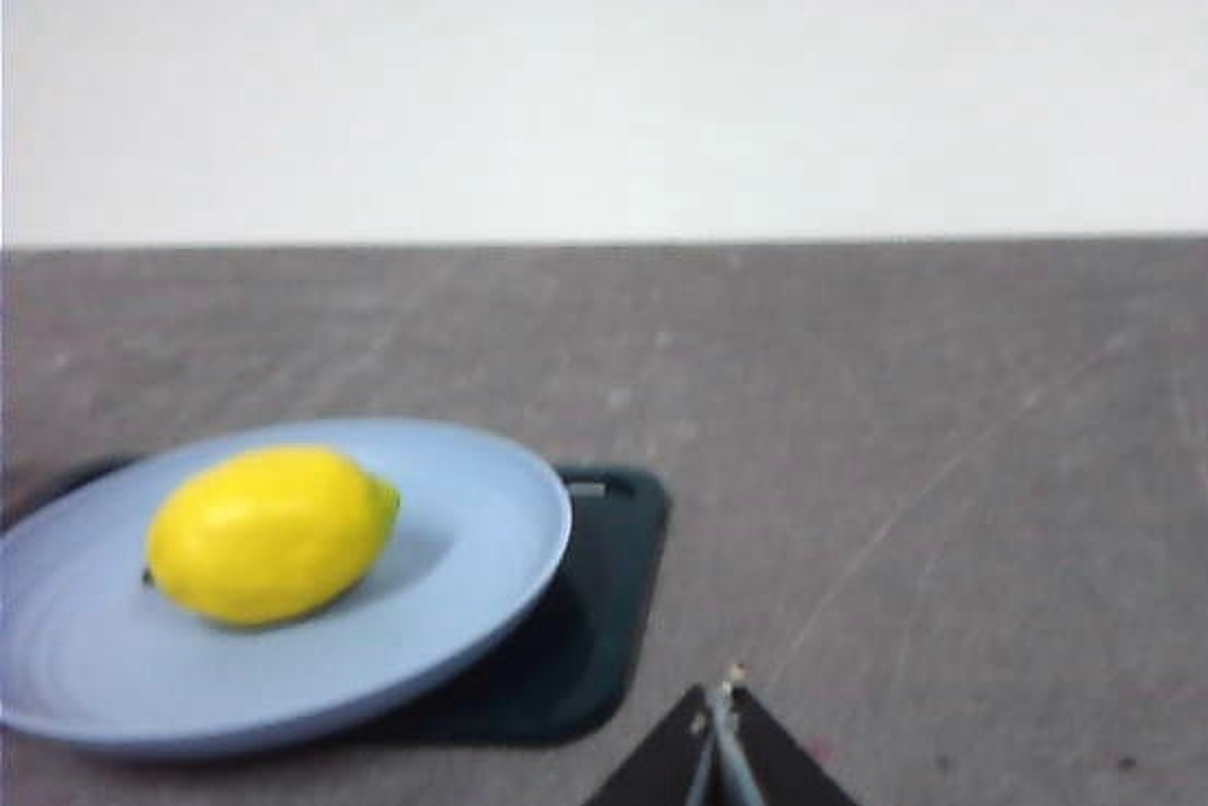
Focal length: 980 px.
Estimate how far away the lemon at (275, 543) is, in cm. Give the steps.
Physical size ≈ 5.7 cm
Edges: (252, 450), (294, 616)
Size in the image = √((294 − 252)² + (616 − 450)²) = 171 px
Depth = focal length × physical size ÷ size in the image = 980 × 5.7 ÷ 171 = 32.7 cm
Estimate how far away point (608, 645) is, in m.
0.331
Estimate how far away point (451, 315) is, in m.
0.621
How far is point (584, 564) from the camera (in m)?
0.374
